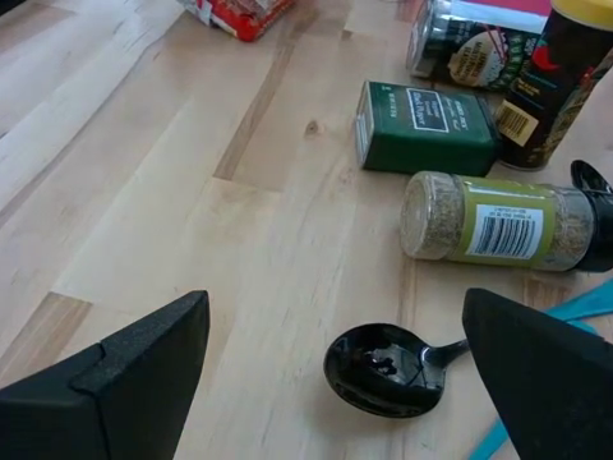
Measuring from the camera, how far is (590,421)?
0.066 m

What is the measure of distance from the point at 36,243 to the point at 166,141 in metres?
0.098

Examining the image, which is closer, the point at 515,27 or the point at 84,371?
the point at 84,371

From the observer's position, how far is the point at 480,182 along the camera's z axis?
0.204 m

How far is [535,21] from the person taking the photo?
0.308m

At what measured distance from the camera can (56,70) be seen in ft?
0.973

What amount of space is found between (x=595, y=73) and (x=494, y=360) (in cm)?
21.6

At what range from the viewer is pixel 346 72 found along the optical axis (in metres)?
0.338

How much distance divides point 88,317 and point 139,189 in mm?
81

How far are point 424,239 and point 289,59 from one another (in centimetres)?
21.4

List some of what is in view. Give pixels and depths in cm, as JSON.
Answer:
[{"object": "black spoon", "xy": [390, 371], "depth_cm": 16.0}, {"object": "spice jar", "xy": [501, 220], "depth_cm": 19.6}]

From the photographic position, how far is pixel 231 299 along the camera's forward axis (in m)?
0.199

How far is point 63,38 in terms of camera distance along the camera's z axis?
32.2cm

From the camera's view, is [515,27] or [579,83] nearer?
[579,83]

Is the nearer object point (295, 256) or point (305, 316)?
point (305, 316)

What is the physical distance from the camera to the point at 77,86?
0.943 feet

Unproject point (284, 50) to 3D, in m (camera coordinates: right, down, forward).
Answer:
(-0.019, -0.151, 0.349)

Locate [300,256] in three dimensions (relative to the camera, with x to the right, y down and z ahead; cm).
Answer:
(-0.3, 1.4, 21.9)
